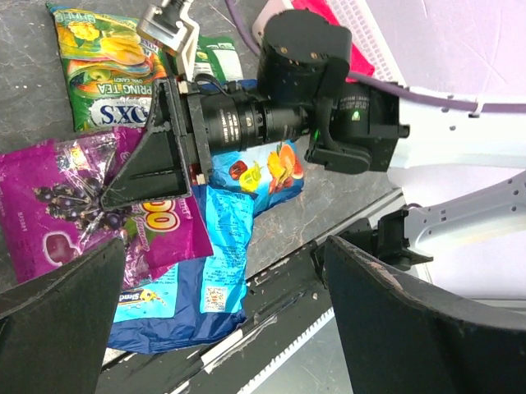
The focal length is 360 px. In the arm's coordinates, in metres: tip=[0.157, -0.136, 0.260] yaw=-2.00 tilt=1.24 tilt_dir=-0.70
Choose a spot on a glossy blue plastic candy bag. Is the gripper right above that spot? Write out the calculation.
Glossy blue plastic candy bag: pixel (177, 313)
Going straight down, the gripper lands at: (62, 272)
Gap right in the image ≈ 0.112 m
Gap up in the image ≈ -0.041 m
Image right, in the arm's axes = (cos(yaw), sin(yaw)) = (cos(-2.00), sin(-2.00)) = (-0.416, -0.909)
Image up, in the arm's axes = (-sin(yaw), cos(yaw)) = (0.909, -0.416)
Move = gap right * image right + gap up * image up = 0.112 * (-0.416, -0.909) + (-0.041) * (0.909, -0.416) = (-0.084, -0.085) m
Target = tip + move = (0.157, -0.136) + (-0.084, -0.085) = (0.073, -0.221) m
Length of the move = sqrt((-0.084)^2 + (-0.085)^2) = 0.120 m
Lined up (within 0.02 m)? 0.120 >= 0.02, so no
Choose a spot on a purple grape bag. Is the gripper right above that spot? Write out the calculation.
Purple grape bag: pixel (46, 180)
Going straight down, the gripper lands at: (62, 272)
Gap right in the image ≈ -0.037 m
Gap up in the image ≈ 0.070 m
Image right, in the arm's axes = (cos(yaw), sin(yaw)) = (cos(-2.00), sin(-2.00)) = (-0.416, -0.909)
Image up, in the arm's axes = (-sin(yaw), cos(yaw)) = (0.909, -0.416)
Move = gap right * image right + gap up * image up = -0.037 * (-0.416, -0.909) + 0.070 * (0.909, -0.416) = (0.079, 0.005) m
Target = tip + move = (0.157, -0.136) + (0.079, 0.005) = (0.236, -0.131) m
Length of the move = sqrt(0.079^2 + 0.005^2) = 0.079 m
Lined up (within 0.02 m)? 0.079 >= 0.02, so no
